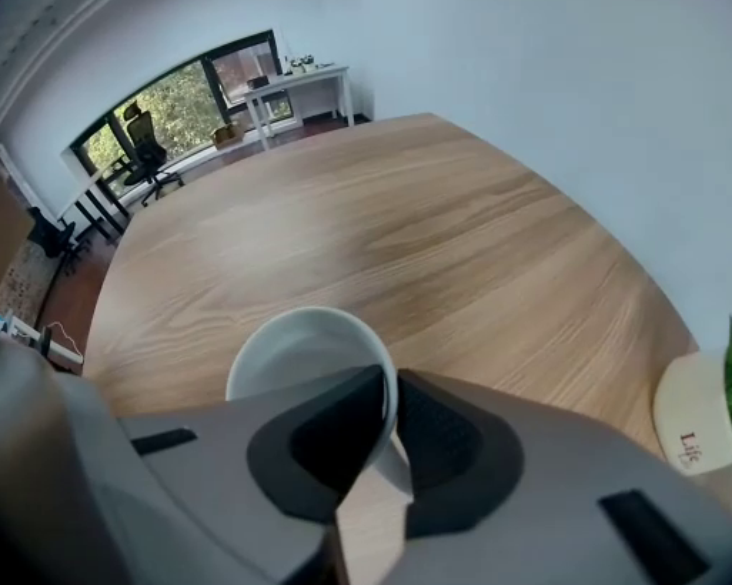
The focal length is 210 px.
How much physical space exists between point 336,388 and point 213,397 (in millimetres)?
156

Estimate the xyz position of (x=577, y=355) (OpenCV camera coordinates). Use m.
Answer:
(0.182, 0.063, 0.137)

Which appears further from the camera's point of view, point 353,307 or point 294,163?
point 294,163

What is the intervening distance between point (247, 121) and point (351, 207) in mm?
3641

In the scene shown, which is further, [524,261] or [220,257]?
[220,257]

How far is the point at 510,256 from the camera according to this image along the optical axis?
7.62 inches

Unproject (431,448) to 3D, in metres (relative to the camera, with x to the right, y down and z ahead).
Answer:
(0.026, 0.067, 0.080)

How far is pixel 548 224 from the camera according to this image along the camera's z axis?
0.206 meters

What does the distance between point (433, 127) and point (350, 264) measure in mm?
392

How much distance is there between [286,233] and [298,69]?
95.24 inches

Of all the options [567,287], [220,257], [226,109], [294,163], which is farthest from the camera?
[226,109]

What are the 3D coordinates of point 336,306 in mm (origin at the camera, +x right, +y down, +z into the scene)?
(-27, 12, 195)

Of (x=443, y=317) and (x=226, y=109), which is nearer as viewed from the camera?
(x=443, y=317)

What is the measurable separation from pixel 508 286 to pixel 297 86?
3348 millimetres

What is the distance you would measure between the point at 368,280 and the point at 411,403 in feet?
0.419

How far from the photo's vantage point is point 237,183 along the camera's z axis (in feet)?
1.080

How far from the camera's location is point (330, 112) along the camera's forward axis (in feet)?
7.788

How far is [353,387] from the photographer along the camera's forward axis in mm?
89

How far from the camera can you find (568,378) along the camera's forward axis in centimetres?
13.1

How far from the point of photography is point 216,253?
0.249 metres

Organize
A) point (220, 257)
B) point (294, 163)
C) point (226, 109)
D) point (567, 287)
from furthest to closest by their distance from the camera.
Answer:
point (226, 109) > point (294, 163) > point (220, 257) > point (567, 287)

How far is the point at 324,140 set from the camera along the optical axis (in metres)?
0.372

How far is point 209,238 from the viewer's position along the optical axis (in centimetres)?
26.5
